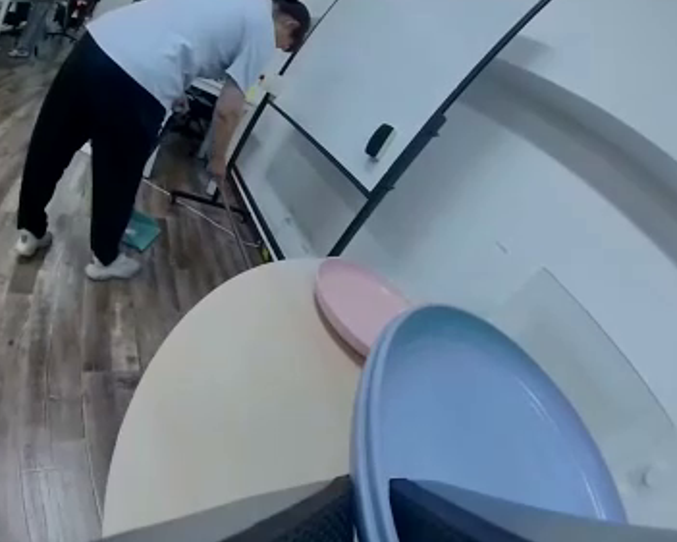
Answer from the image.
(1) i need the depth for point (417, 460)
[inches]
Solution: about 4.5 inches
(2) what's the real distance the whiteboard at (388, 87) to point (157, 317)
[inches]
Solution: about 47.9 inches
(3) depth check: point (253, 328) beyond the whiteboard at (388, 87)?
Solution: nope
(4) Which is closer to where the photo was taken from, point (130, 471) or point (292, 157)?
Solution: point (130, 471)
(5) Distance of point (440, 166) from the lens? [inches]
Solution: about 44.0 inches
(6) point (521, 494) further from lens than point (157, 317)
Solution: nope
